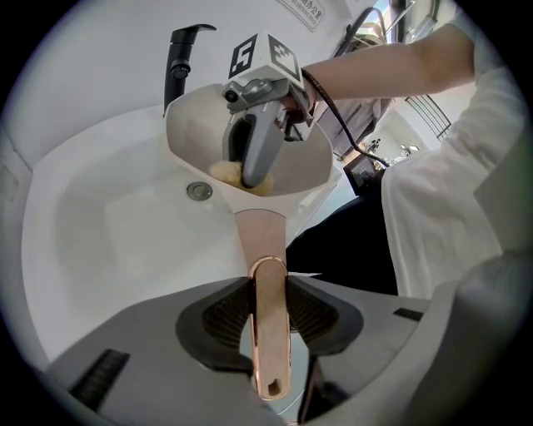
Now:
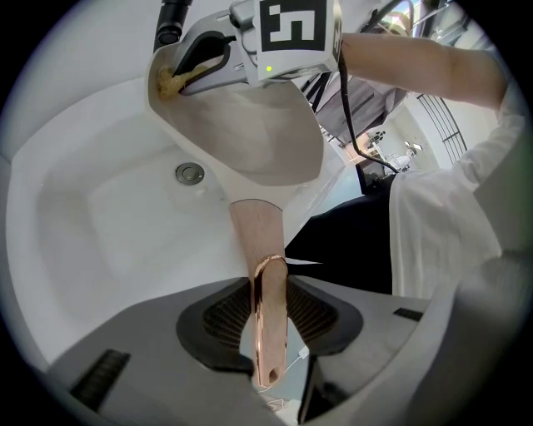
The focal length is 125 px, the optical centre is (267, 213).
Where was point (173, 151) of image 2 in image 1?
[184, 171]
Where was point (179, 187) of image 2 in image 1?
[190, 203]
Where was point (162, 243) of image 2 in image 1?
[174, 252]
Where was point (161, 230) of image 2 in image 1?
[173, 240]
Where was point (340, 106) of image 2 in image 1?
[331, 120]
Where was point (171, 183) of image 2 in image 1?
[182, 199]
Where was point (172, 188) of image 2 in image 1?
[184, 203]
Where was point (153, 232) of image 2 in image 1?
[166, 242]
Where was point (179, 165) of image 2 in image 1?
[190, 183]
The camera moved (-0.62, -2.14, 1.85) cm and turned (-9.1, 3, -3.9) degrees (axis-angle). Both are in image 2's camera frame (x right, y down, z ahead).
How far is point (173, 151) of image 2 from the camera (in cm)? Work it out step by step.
Match in image 1: (184, 171)
Lens distortion: too large to triangulate
Estimated depth ≈ 21.0 cm
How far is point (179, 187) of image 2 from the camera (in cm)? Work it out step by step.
Match in image 1: (190, 203)
Lens distortion: too large to triangulate
Estimated depth ≈ 20.1 cm
